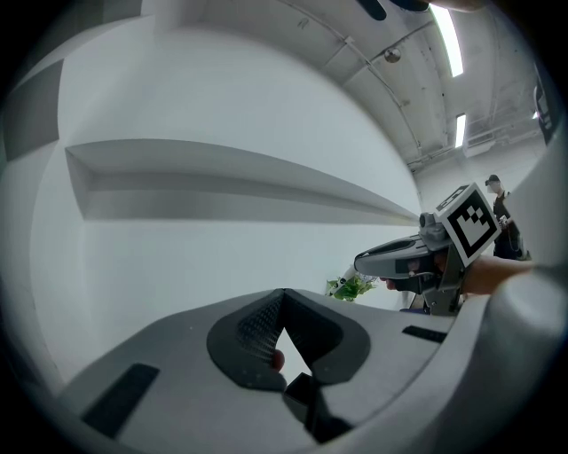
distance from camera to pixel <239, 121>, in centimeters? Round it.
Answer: It's roughly 31 centimeters from the lens.
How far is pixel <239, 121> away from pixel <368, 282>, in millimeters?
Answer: Around 693 millimeters, point to point.
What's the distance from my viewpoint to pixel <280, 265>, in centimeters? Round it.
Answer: Somewhere near 48 centimeters.
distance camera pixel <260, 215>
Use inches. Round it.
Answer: It's 19 inches away.
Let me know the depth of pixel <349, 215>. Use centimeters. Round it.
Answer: 76 centimeters, roughly.
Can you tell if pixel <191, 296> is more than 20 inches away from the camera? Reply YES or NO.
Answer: NO
